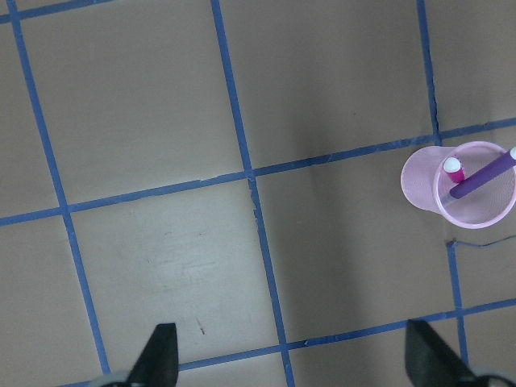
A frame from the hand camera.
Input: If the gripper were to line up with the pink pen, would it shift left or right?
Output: right
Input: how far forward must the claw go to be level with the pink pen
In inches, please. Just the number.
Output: 8.4
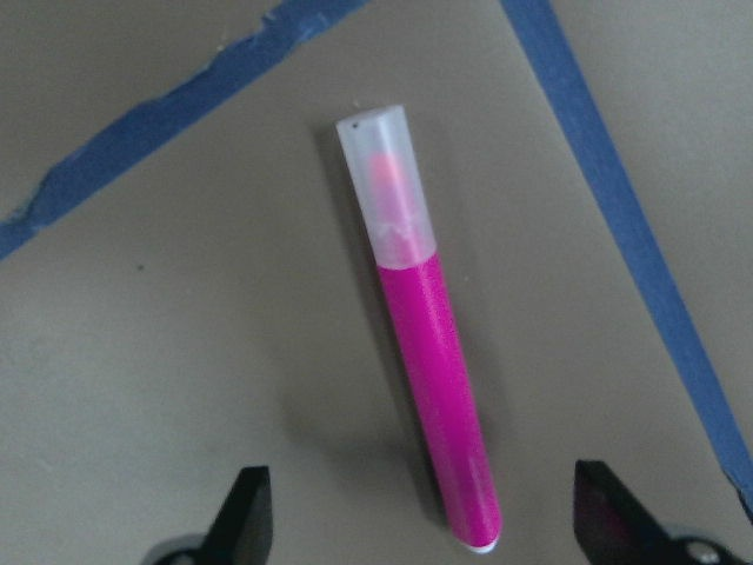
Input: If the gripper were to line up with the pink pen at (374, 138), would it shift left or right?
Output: left
